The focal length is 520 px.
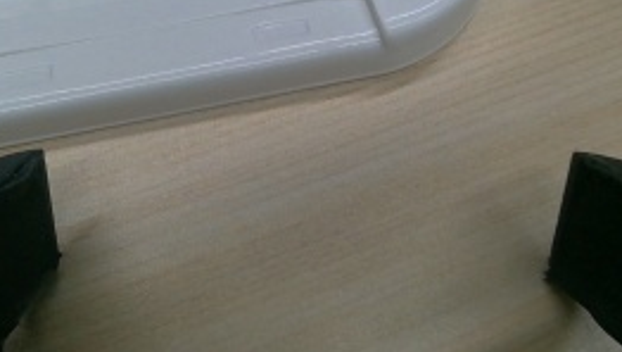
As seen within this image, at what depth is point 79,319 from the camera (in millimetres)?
91

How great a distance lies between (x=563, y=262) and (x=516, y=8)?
0.064 metres

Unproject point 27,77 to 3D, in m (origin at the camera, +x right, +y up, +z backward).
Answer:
(-0.057, 0.020, -0.097)

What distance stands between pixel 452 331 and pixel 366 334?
0.015m

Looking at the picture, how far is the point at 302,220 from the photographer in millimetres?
102

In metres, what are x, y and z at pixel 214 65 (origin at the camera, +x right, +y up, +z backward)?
(-0.020, 0.022, -0.102)

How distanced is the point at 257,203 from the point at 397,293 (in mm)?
31

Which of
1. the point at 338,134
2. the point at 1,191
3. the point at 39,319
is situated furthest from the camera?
the point at 338,134

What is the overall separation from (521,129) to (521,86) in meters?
0.011

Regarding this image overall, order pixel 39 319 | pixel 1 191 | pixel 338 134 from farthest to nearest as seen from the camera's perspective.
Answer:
pixel 338 134, pixel 39 319, pixel 1 191

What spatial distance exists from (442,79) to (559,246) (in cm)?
4.3

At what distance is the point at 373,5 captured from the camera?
4.30 inches

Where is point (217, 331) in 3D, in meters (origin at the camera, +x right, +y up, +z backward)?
(-0.017, -0.028, -0.092)

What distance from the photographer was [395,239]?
10.3cm

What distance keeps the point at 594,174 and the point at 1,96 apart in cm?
10.4

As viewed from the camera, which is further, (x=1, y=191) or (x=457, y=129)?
(x=457, y=129)

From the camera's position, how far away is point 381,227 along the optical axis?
103mm

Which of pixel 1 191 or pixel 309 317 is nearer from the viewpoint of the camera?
pixel 1 191

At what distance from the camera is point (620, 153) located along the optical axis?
11.5cm

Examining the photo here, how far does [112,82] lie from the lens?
0.322 feet

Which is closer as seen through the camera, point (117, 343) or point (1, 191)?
point (1, 191)

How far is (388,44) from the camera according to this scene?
109 millimetres

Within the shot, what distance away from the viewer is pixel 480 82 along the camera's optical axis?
4.67 inches
